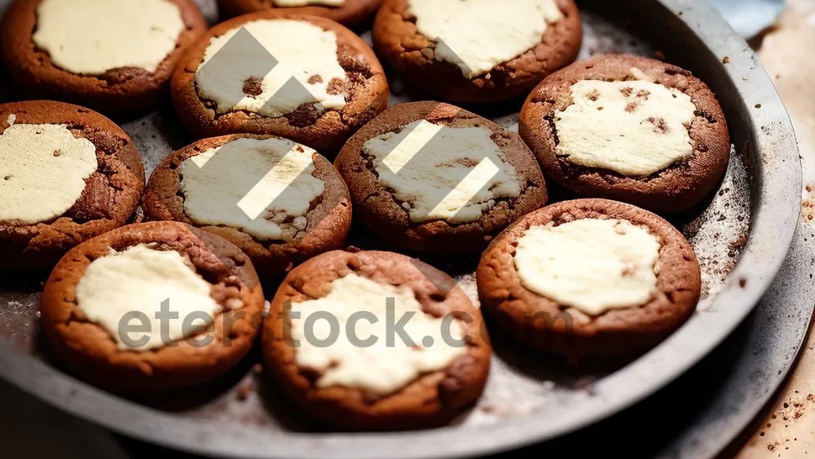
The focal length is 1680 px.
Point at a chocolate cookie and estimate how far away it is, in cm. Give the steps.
Pixel: (375, 342)
Edge pixels: (266, 319), (488, 365)
Size in the image = √((488 − 266)² + (365 − 319)²) = 227 px
Real size ≈ 6.7 cm
Distance from the camera = focal length × real size / size in the image = 1680 × 6.7 / 227 = 49.6 cm
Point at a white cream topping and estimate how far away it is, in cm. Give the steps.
Pixel: (387, 347)
Edge pixels: (290, 328), (465, 347)
Size in the image = √((465 − 290)² + (347 − 328)²) = 176 px
Real size ≈ 5.2 cm
Distance from the camera = focal length × real size / size in the image = 1680 × 5.2 / 176 = 49.6 cm
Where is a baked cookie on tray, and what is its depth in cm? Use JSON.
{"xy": [27, 183], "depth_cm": 54.2}
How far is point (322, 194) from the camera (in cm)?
54.0
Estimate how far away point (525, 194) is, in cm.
54.4
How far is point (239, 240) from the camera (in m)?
0.529
